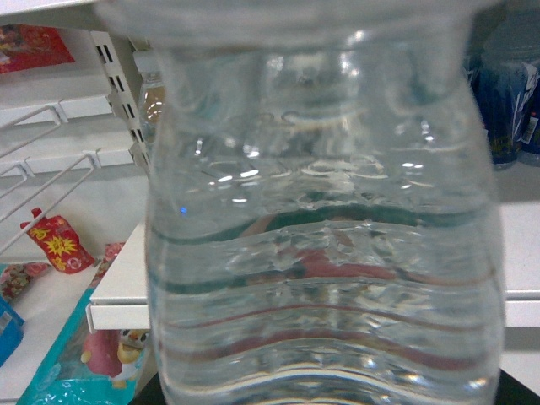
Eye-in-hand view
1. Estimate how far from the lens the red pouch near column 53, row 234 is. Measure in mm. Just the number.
722
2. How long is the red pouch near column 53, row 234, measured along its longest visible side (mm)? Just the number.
147
